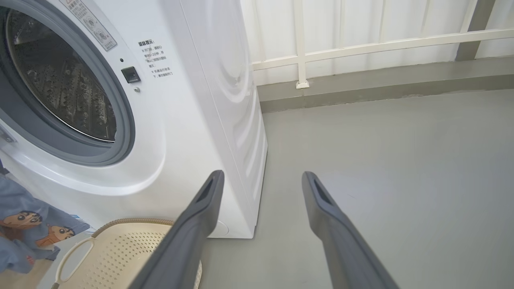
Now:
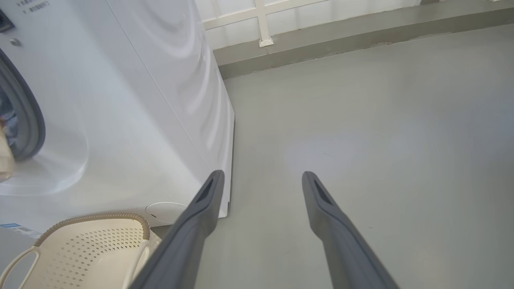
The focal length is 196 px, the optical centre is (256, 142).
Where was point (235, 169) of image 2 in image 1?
[263, 196]
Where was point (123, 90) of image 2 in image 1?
[202, 129]
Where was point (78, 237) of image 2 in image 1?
[125, 235]
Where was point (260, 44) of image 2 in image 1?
[297, 86]
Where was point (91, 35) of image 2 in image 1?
[193, 94]
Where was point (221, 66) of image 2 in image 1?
[261, 102]
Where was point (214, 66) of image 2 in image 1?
[257, 106]
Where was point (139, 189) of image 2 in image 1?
[188, 202]
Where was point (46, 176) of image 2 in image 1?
[118, 180]
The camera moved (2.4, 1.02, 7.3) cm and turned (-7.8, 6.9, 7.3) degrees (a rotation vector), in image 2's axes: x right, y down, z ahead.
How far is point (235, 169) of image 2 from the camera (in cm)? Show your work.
In image 1: (263, 196)
Lens distortion: small
Corrected for the turn = (263, 196) rotated by (7.8, -6.9, -7.3) degrees = (244, 168)
Parallax in x = 244 − 235 = 9 px, too small to triangulate
Estimated depth ≈ 55.8 cm
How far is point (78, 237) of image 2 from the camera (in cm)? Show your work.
In image 1: (125, 235)
Lens distortion: too large to triangulate
Estimated depth ≈ 41.5 cm
